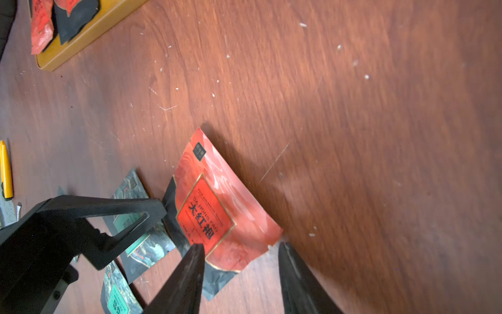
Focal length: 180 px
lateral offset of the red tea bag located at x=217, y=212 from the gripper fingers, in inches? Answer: Left 0.6in.
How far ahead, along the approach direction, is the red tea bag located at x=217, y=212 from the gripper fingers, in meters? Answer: Around 0.021m.
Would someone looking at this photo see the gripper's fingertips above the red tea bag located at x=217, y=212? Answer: No.
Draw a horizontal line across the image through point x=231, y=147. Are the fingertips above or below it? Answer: Below.
